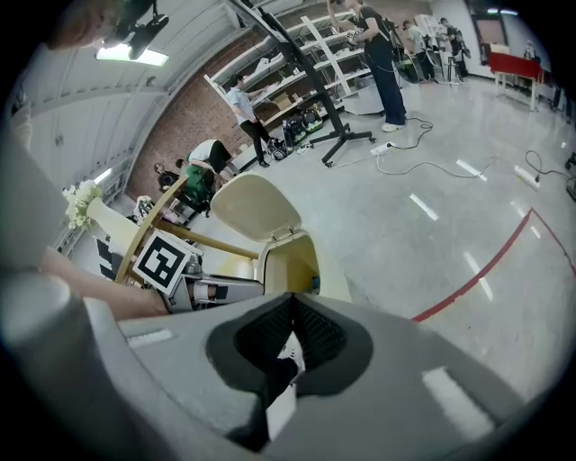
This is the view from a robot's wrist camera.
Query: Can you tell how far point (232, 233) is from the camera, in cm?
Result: That's 156 centimeters.
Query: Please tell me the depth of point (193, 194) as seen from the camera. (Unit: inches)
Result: I'd say 90 inches.
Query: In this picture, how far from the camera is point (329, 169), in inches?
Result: It's roughly 48 inches from the lens.
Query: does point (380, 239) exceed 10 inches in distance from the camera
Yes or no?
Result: Yes.
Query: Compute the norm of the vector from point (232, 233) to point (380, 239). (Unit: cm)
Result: Close to 149 centimeters.
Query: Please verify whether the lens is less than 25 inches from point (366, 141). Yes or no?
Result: No.
